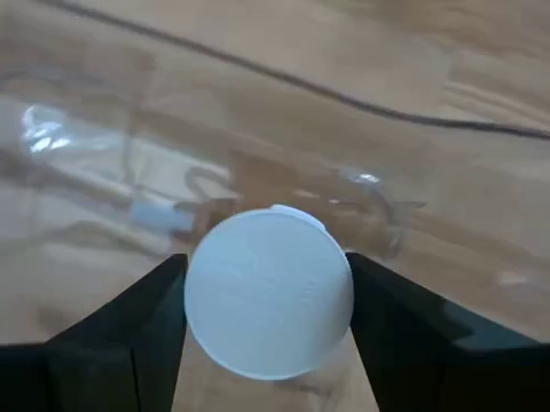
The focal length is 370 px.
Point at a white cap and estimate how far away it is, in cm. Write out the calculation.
Location: (269, 279)
Edges: (250, 210), (286, 378)
Size in the image = sqrt((286 - 250)**2 + (378 - 210)**2) = 172 px
Real size ~ 4.3 cm
Distance from the camera = focal length * real size / size in the image = 370 * 4.3 / 172 = 9.2 cm
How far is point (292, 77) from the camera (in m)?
0.172
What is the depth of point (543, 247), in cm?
17.2
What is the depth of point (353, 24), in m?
0.168
